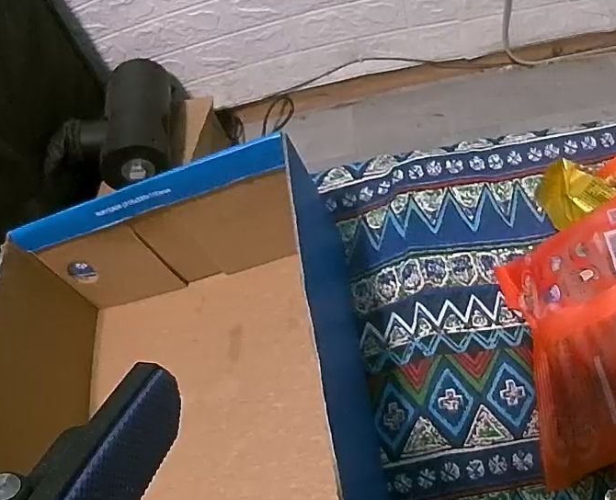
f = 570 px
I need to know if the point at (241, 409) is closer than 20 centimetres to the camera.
no
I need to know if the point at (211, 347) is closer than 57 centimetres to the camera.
yes
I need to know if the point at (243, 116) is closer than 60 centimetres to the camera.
no
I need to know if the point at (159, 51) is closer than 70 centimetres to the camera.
no
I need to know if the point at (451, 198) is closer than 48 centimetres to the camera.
yes
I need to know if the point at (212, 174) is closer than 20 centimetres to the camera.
no
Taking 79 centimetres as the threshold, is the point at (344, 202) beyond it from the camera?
no
